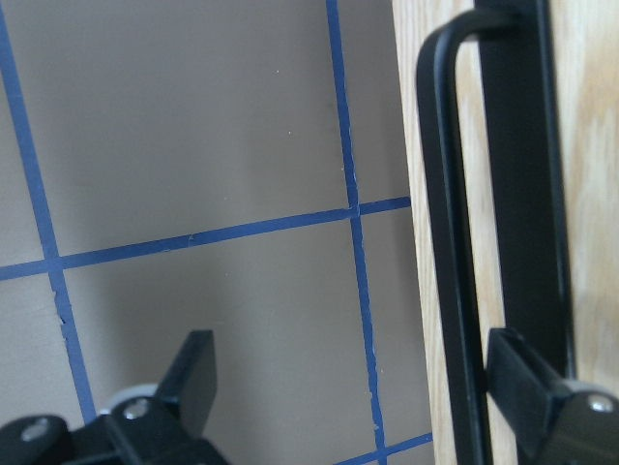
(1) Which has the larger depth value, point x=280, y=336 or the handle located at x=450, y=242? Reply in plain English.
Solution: In this photo, of point x=280, y=336 and the handle located at x=450, y=242, the more distant one is point x=280, y=336.
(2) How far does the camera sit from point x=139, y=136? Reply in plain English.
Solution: In camera coordinates, point x=139, y=136 has a depth of 33cm.
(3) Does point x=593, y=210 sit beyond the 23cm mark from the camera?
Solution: No
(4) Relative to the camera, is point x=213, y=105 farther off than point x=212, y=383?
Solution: Yes
